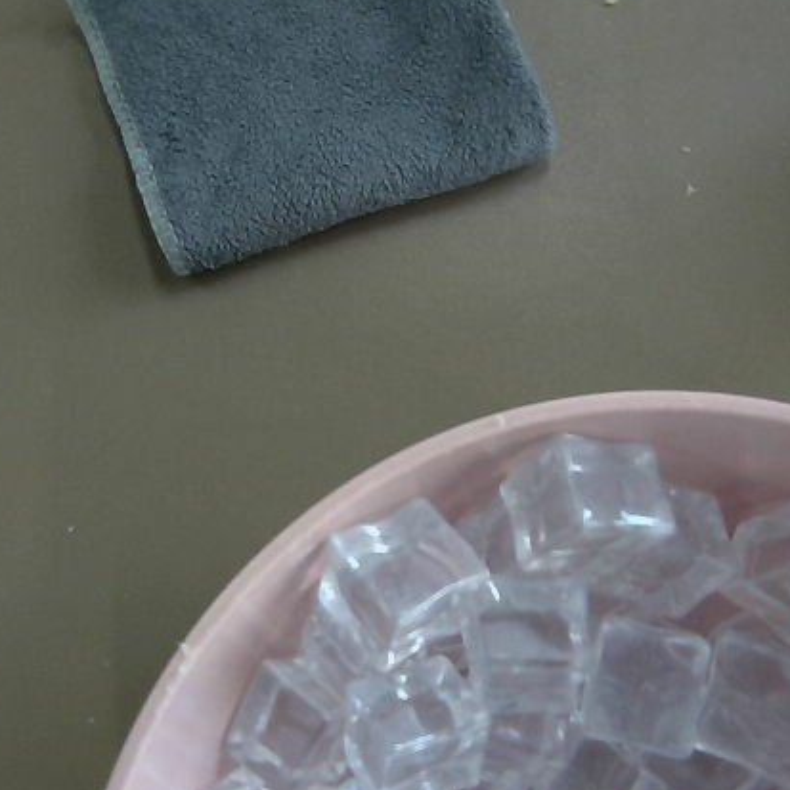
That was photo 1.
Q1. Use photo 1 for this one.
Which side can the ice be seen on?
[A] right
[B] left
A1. [A] right

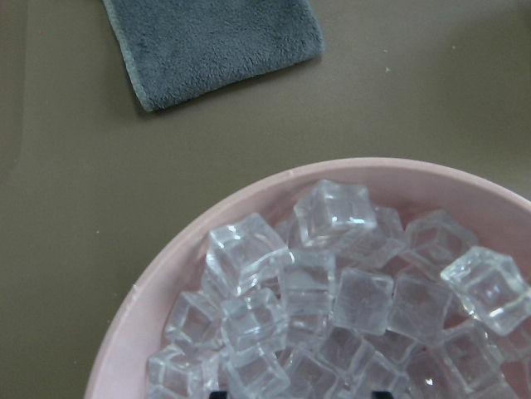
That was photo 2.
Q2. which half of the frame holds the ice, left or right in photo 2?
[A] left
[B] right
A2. [B] right

